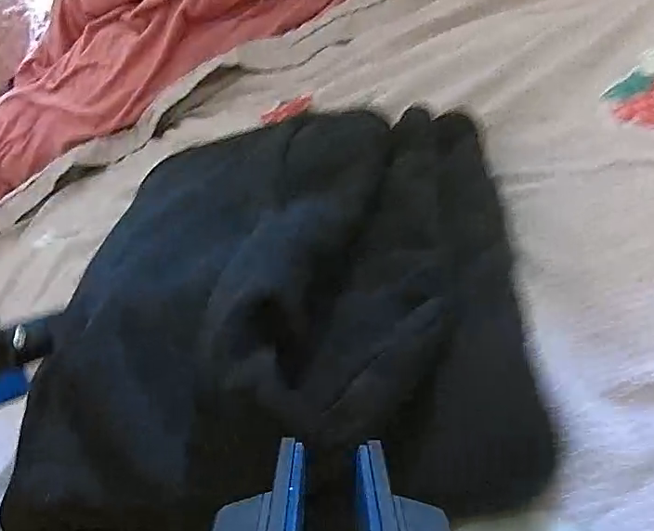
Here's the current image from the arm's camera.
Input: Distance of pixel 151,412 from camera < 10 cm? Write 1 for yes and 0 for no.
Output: 0
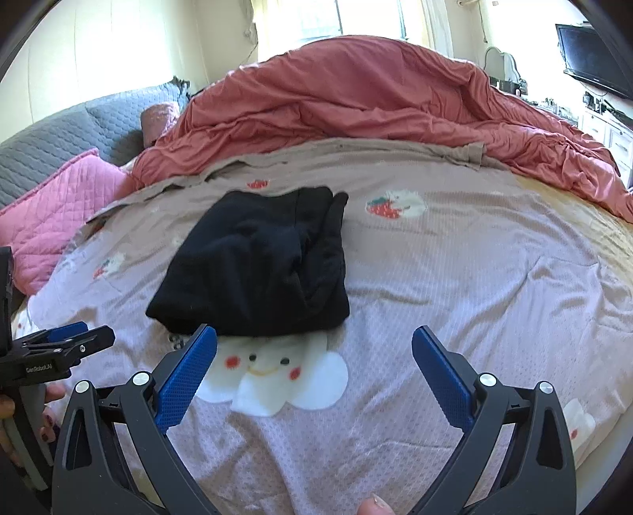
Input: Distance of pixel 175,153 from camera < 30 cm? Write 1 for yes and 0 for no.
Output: 0
